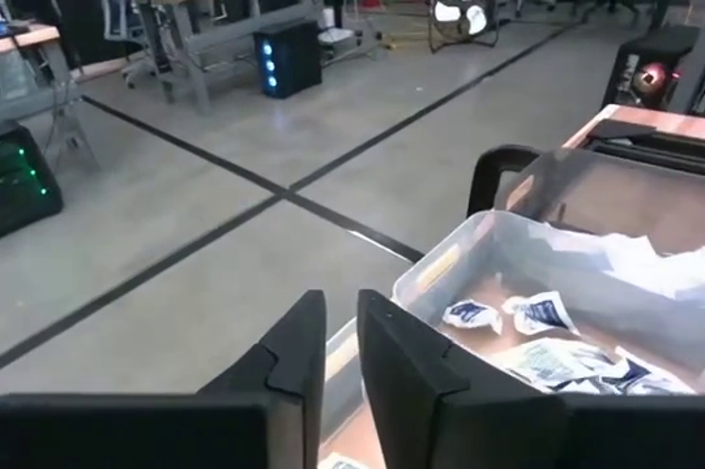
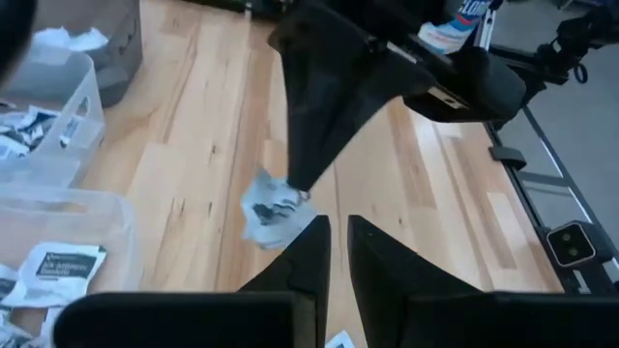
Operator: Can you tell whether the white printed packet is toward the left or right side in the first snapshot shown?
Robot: Right.
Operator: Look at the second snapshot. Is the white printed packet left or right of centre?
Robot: Left.
